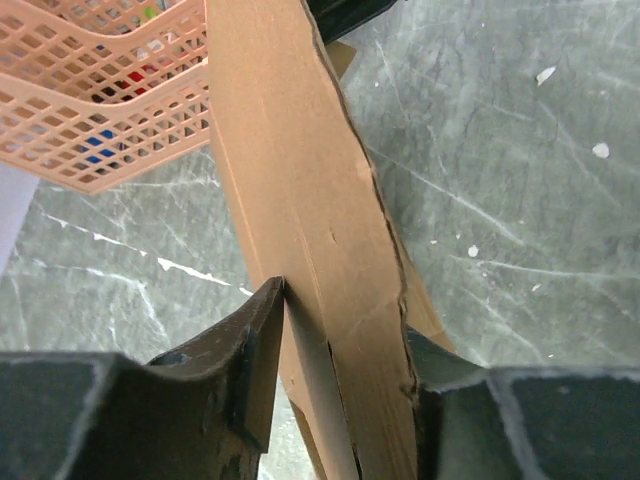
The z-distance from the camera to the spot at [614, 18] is 10.9 in.
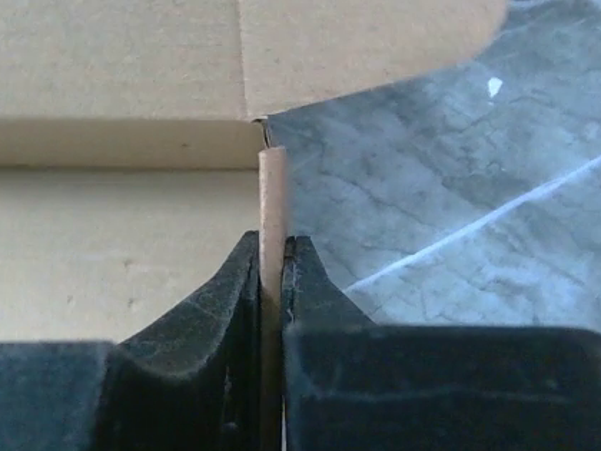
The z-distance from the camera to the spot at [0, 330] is 7.4 in.
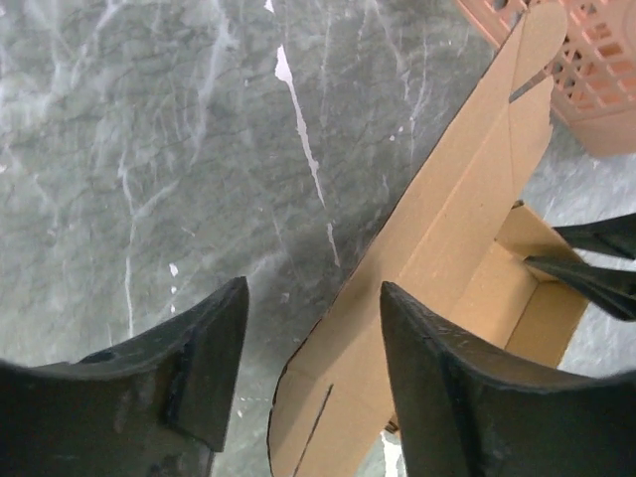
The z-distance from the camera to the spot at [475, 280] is 12.2 in.
